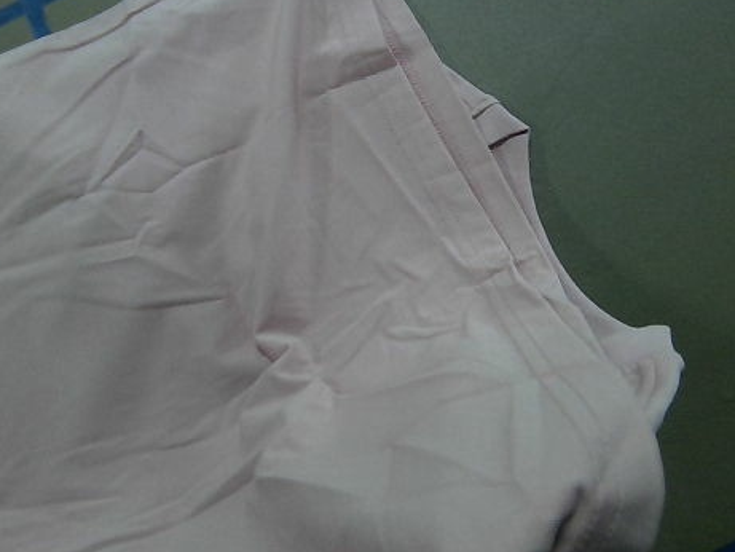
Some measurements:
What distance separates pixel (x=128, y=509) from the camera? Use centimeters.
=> 33.5cm
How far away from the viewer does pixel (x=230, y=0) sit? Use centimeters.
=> 38.1cm
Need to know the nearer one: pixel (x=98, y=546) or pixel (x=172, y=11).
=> pixel (x=98, y=546)
